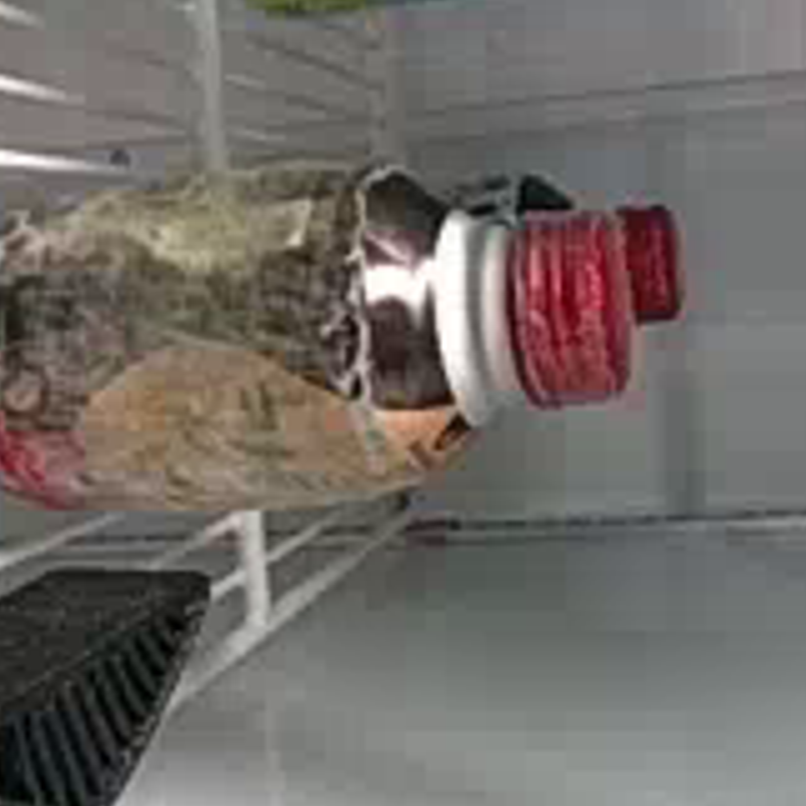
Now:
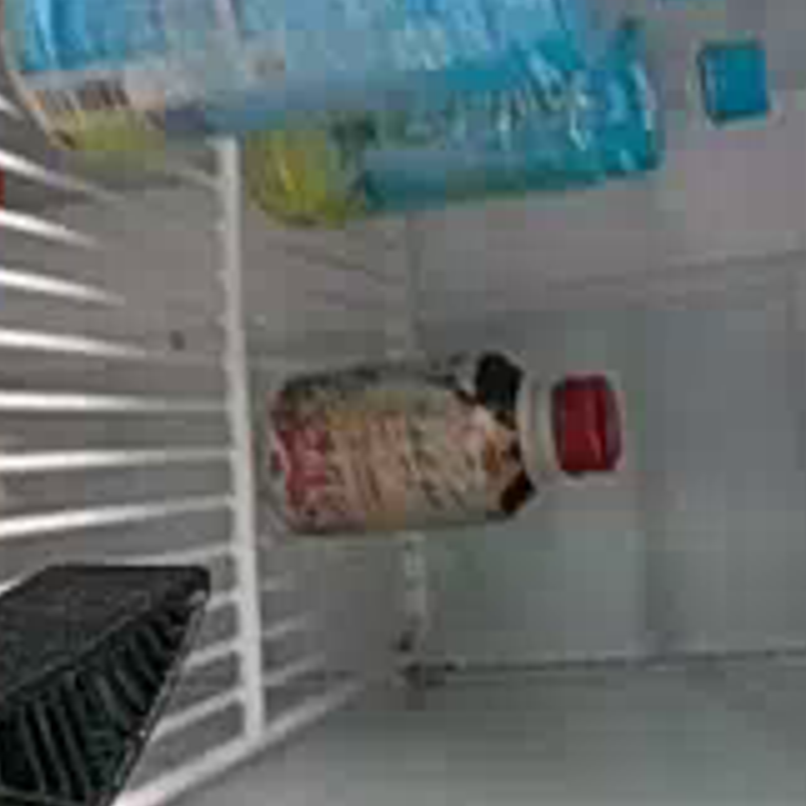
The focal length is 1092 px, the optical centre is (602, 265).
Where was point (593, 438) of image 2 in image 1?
[660, 283]
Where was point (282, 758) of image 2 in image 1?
[291, 641]
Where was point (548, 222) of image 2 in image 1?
[563, 22]
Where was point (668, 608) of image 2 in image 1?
[694, 458]
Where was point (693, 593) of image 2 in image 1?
[722, 442]
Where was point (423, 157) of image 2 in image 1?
out of view
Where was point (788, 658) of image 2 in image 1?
out of view
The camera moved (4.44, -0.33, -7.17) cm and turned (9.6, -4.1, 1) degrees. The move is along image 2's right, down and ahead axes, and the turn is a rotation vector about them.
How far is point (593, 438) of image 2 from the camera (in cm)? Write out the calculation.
Match in image 1: (660, 283)
Lens distortion: small
Corrected for the turn = (660, 283) rotated by (-9.6, 4.1, -1) degrees = (743, 467)
Shift in x = 743 - 593 = 150 px
Pixels from centre = 743 - 602 = 141 px
Depth = (focal length * move right - pixels from centre * move ahead) / shift = (1092 * 4.44 - 141 * (-7.17)) / 150 = (4848.48 - (-1010.97)) / 150 = 5859.45 / 150 = 39.1 cm
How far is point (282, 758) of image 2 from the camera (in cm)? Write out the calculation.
Match in image 1: (291, 641)
Lens distortion: small
Corrected for the turn = (291, 641) rotated by (-9.6, 4.1, -1) degrees = (362, 856)
Shift in y = 856 - 758 = 98 px
Pixels from centre = 856 - 265 = 591 px
Depth = (focal length * move down - pixels from centre * move ahead) / shift = (1092 * (-0.33) - 591 * (-7.17)) / 98 = (-360.36 - (-4237.47)) / 98 = 3877.11 / 98 = 39.6 cm
